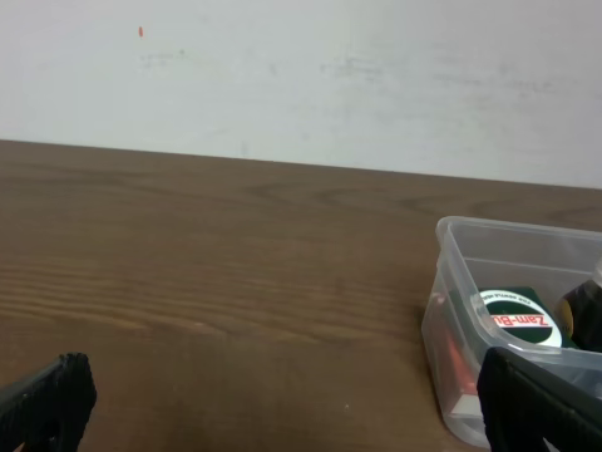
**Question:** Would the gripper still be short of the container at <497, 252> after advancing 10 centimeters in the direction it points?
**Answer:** yes

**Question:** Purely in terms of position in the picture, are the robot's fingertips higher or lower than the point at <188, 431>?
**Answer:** higher

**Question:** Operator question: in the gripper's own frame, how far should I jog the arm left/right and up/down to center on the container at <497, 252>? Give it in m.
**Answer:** right by 0.170, then down by 0.083

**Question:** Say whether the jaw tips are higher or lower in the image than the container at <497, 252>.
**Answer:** lower

